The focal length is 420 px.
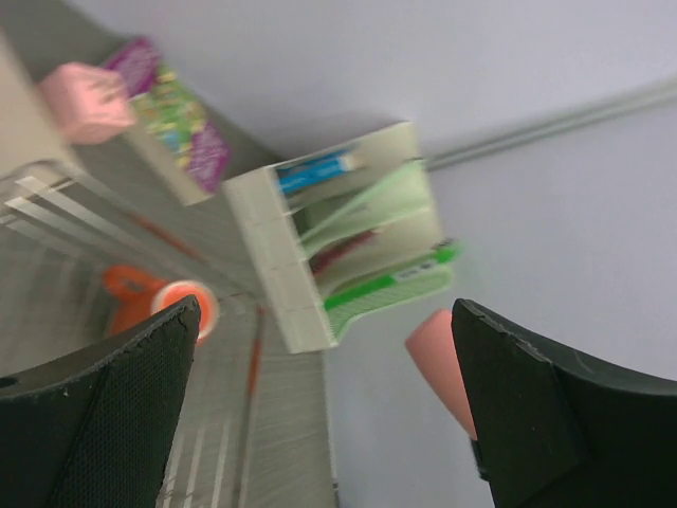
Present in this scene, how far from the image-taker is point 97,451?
8.4 centimetres

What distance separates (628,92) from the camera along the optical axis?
30.76 inches

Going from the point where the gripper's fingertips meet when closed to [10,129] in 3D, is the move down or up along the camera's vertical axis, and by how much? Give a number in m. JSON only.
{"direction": "up", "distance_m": 0.134}

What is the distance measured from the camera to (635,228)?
73.4 cm

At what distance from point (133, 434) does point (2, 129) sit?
1.326 ft

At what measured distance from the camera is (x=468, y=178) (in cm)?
89.0

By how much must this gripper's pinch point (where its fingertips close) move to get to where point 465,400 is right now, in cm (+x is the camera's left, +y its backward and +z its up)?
(-12.0, -23.1, -11.4)

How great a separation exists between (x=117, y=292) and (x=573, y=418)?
1.430 ft

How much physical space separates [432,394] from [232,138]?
0.612 metres

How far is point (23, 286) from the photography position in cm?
37.4

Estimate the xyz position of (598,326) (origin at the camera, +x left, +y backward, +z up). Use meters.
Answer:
(-0.456, -0.725, -0.124)

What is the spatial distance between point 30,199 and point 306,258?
388mm

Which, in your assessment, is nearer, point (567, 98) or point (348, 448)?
point (567, 98)

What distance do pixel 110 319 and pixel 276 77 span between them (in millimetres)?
437

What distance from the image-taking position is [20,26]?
16.58 inches

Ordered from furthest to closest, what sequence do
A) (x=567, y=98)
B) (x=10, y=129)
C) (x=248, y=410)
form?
(x=567, y=98) → (x=248, y=410) → (x=10, y=129)

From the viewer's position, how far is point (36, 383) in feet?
0.247

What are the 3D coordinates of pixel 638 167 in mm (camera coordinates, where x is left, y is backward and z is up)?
(-548, -754, 162)

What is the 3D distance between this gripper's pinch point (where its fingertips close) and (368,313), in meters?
0.771

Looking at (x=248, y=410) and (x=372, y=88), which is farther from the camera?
(x=372, y=88)

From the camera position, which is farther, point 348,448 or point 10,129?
point 348,448

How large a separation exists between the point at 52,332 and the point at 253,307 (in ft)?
1.038

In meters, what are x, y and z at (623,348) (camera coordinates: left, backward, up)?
(-0.485, -0.702, -0.158)

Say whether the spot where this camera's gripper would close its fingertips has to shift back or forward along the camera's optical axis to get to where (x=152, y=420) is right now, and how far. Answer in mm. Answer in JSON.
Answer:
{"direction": "back", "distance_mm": 40}

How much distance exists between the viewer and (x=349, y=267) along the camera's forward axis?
819 millimetres

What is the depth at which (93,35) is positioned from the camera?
50.2 centimetres

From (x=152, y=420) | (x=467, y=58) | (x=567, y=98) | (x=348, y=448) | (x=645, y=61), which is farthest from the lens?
(x=348, y=448)
